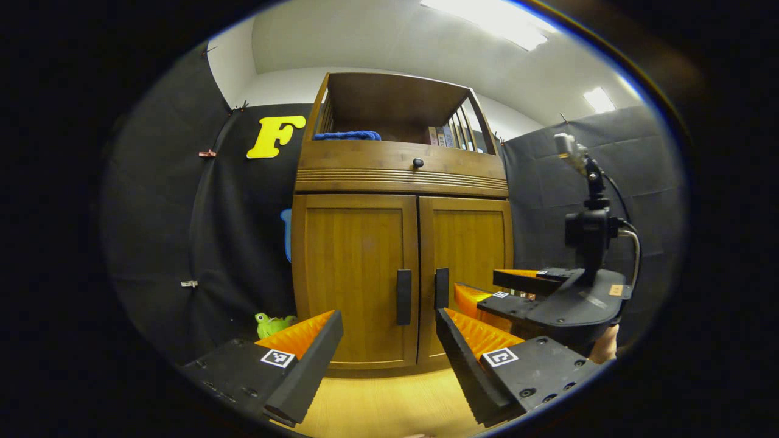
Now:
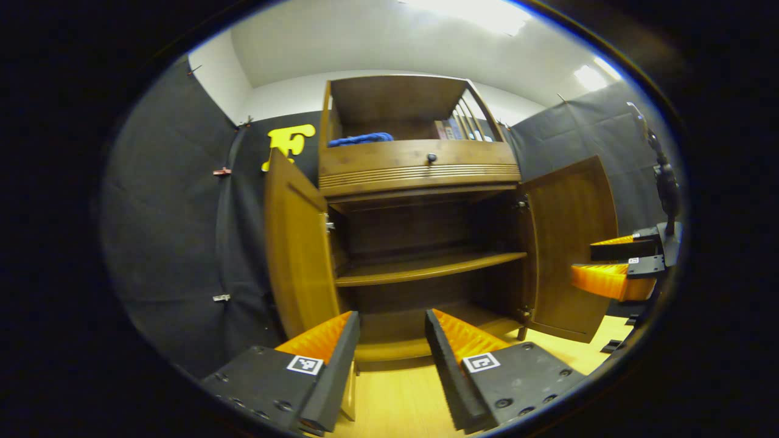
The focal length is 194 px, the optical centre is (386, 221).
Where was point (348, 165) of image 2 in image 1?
[329, 160]
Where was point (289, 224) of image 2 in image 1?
moved
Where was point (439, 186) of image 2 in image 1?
[420, 193]
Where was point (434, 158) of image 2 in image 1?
[421, 164]
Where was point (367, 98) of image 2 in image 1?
[364, 96]
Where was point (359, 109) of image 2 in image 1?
[354, 106]
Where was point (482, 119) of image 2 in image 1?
[477, 131]
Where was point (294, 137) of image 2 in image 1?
[284, 127]
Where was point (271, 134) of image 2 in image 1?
[263, 121]
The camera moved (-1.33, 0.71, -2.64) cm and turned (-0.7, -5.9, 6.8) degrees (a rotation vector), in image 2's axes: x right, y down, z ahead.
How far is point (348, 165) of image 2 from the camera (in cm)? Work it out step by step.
Match in image 1: (329, 160)
Lens distortion: too large to triangulate
Depth ≈ 46.1 cm
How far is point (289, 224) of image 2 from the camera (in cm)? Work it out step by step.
Match in image 1: it moved, so can't triangulate
Depth ≈ 22.4 cm
